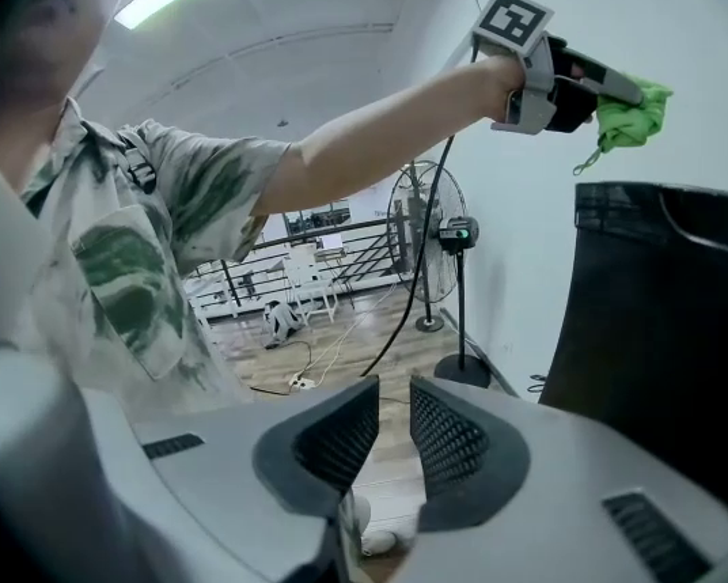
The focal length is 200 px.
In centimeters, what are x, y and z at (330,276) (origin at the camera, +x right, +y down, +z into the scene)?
(-49.6, -22.0, 306.9)

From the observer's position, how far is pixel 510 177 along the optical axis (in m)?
0.728

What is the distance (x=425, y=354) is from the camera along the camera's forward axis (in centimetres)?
166.6

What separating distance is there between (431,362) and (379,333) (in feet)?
2.179

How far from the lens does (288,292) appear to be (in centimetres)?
307.0

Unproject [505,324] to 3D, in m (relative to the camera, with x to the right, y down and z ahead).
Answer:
(0.818, 0.201, 1.023)

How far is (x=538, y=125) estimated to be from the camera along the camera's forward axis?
0.440 ft

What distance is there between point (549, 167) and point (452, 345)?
1500 millimetres

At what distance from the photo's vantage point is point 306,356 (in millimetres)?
1994

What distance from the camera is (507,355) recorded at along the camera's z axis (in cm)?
104.6

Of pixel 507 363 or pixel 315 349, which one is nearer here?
pixel 507 363

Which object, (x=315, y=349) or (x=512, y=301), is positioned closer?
(x=512, y=301)

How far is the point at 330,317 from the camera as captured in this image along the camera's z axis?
255.7 cm

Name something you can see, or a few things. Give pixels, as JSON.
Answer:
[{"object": "standing fan", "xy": [427, 230]}, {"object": "cloth", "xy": [630, 114]}]

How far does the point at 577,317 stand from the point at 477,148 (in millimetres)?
1237

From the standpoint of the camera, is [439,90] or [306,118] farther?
[306,118]

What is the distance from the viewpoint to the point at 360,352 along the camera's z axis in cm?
188.5

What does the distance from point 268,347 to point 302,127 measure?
3500 millimetres
